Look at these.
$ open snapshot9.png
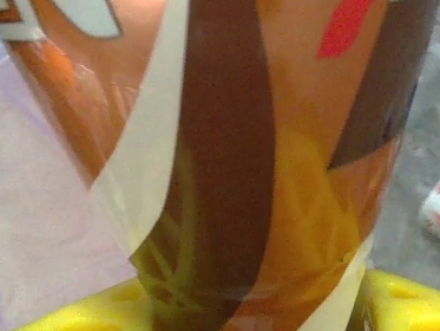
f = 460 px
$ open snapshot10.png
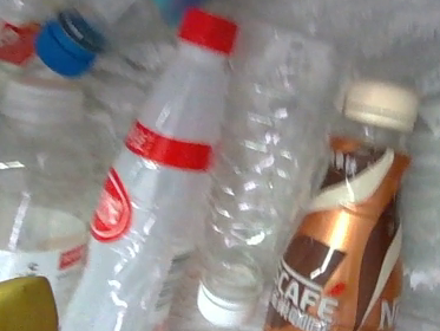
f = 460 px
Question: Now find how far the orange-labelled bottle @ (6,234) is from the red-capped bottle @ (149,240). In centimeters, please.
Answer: 8.1 cm

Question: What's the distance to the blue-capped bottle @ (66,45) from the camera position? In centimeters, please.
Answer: 23.5 cm

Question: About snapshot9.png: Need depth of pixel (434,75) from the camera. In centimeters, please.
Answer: 47.4 cm

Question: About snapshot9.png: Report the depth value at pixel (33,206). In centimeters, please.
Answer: 40.0 cm

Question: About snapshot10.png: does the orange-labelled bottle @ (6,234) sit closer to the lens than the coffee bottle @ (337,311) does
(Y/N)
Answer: N

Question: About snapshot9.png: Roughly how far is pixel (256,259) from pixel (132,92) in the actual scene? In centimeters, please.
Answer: 2.4 cm

